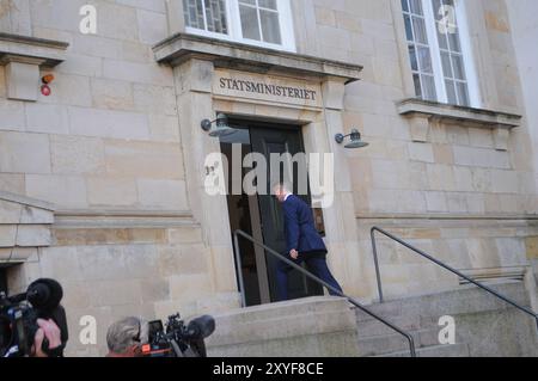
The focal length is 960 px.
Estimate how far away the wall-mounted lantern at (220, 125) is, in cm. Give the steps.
Edges: (200, 121), (235, 131)
True size: about 39.1 cm
Size in the image = sqrt((235 - 200)^2 + (131 - 121)^2) = 36 px
Depth = focal length * true size / size in the image = 960 * 39.1 / 36 = 1042.7 cm
